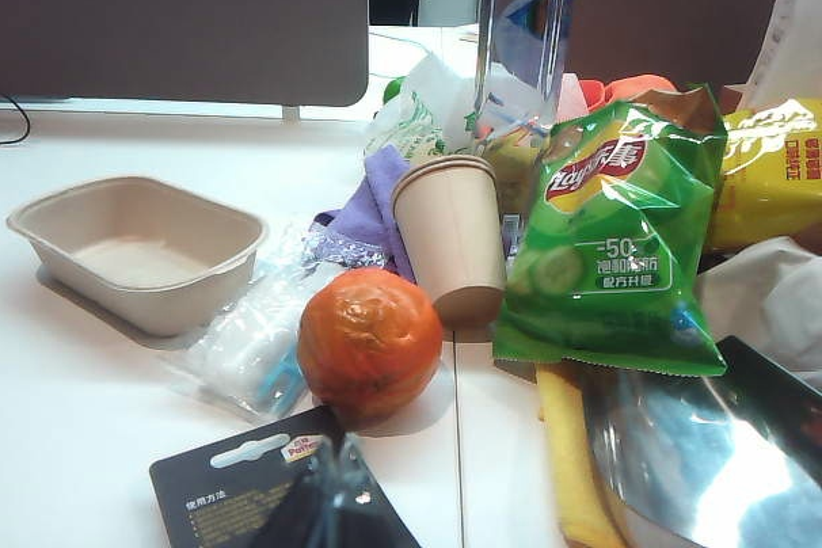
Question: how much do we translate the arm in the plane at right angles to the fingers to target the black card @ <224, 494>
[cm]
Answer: left 6.9 and down 15.6

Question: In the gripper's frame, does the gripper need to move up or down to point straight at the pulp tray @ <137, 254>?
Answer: down

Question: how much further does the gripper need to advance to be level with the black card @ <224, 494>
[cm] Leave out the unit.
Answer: 11.5

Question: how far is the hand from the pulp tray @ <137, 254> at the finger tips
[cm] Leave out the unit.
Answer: 43.0

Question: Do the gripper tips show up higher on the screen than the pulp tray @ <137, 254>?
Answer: no

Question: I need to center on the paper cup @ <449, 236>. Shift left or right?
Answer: right

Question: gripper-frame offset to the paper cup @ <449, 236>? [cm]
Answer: right 3.8, down 11.6 and forward 27.1

